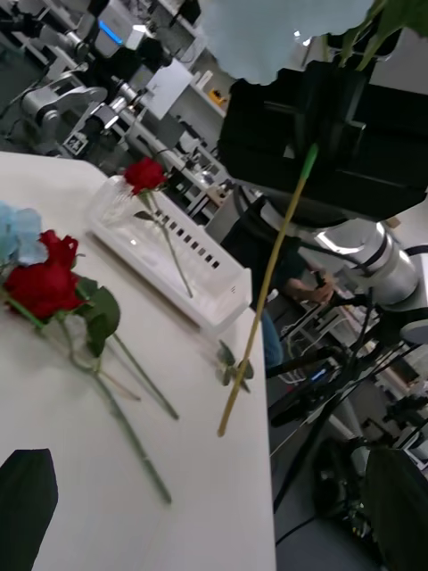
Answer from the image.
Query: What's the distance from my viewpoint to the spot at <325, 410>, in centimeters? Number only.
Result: 137
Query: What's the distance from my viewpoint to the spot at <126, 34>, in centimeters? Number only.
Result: 183
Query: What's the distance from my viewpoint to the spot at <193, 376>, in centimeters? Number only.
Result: 59
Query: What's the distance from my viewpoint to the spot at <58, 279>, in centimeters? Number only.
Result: 40
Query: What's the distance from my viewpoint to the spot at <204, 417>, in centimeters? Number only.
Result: 52
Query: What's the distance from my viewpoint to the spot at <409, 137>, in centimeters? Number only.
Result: 18
